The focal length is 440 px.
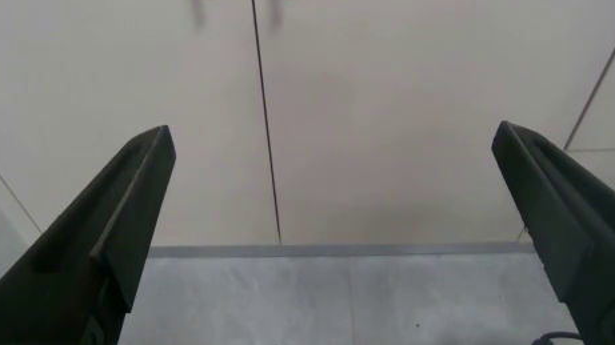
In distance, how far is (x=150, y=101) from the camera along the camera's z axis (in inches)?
19.92

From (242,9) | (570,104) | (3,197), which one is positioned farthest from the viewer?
(3,197)

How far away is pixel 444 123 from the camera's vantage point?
54.2 centimetres

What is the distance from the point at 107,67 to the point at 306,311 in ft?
1.63

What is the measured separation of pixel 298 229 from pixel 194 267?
239 millimetres

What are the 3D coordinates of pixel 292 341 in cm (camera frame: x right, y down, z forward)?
(-2.5, 27.2, 71.1)

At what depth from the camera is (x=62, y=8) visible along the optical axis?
421 millimetres

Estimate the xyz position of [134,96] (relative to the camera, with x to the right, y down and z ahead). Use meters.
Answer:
(-0.203, -0.089, 0.499)

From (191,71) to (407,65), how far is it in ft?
0.79

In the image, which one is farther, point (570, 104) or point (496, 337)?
point (496, 337)

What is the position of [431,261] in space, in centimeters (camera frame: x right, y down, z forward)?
(22.8, 16.4, 81.0)

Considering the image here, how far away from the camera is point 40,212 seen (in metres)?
0.64

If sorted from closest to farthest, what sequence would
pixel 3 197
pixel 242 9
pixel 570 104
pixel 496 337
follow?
pixel 242 9 < pixel 570 104 < pixel 3 197 < pixel 496 337

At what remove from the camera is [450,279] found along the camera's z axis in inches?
30.89

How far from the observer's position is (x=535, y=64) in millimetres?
483

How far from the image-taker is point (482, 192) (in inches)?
25.04

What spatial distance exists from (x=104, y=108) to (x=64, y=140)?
8.3cm

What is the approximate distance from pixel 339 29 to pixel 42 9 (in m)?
0.30

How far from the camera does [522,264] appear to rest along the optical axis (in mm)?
803

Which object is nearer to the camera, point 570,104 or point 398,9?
point 398,9

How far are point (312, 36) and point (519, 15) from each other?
214 mm

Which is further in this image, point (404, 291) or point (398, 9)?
point (404, 291)

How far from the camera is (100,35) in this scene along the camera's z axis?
1.451 feet
